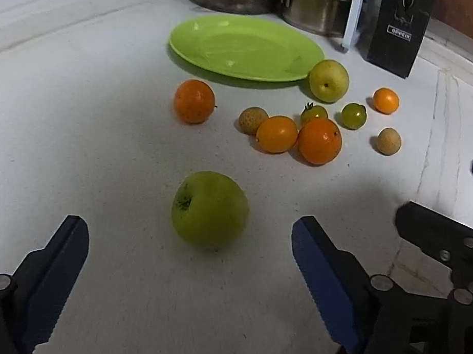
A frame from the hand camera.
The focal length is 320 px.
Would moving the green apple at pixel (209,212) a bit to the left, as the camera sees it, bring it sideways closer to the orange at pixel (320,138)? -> no
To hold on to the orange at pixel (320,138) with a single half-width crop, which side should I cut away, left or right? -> left
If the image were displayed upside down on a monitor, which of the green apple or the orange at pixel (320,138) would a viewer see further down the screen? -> the orange
